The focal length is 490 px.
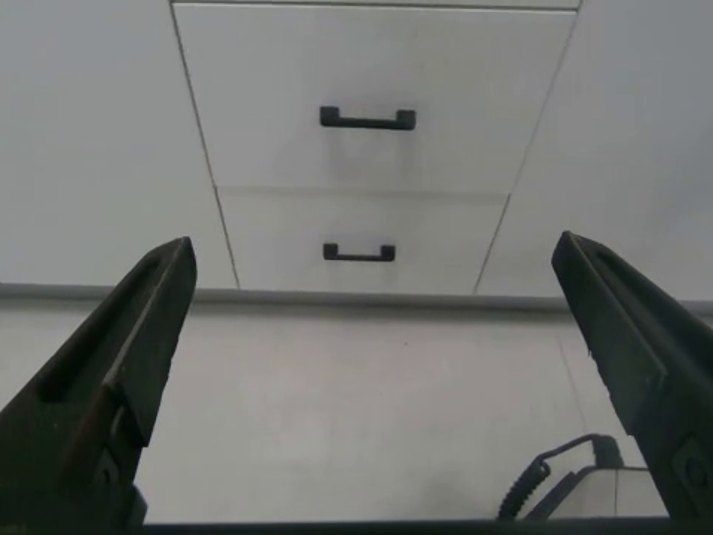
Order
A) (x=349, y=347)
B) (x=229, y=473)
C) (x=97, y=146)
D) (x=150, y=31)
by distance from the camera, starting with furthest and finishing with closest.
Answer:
(x=349, y=347)
(x=229, y=473)
(x=97, y=146)
(x=150, y=31)

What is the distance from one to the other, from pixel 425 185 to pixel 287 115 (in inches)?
7.60

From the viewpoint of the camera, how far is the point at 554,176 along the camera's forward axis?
610 mm

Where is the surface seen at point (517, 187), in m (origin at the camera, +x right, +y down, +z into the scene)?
(0.204, -0.101, 0.623)

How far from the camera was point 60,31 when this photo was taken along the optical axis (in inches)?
18.43

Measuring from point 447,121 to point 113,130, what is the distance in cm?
38.5

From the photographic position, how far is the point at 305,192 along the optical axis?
2.044ft

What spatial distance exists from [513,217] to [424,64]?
0.859ft

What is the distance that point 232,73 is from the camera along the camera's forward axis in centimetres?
50.0

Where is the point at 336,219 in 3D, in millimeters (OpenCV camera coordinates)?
(-29, -65, 661)

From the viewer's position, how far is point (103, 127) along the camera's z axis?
55.0 centimetres

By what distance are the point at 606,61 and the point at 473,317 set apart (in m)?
0.501

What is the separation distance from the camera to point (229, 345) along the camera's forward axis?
0.820 m

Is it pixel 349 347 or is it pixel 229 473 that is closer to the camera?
pixel 229 473

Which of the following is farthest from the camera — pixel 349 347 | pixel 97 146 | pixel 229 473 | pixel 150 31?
pixel 349 347

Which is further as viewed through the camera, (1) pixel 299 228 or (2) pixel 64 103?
(1) pixel 299 228

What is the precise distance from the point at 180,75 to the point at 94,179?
206 millimetres

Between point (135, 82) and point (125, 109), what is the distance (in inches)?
1.55

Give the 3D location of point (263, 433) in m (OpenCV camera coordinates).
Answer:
(-0.143, 0.253, 0.729)

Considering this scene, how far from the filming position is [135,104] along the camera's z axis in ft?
1.734

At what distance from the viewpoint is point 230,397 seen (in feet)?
2.496

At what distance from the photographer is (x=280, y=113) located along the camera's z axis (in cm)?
53.6

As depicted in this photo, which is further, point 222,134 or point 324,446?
point 324,446
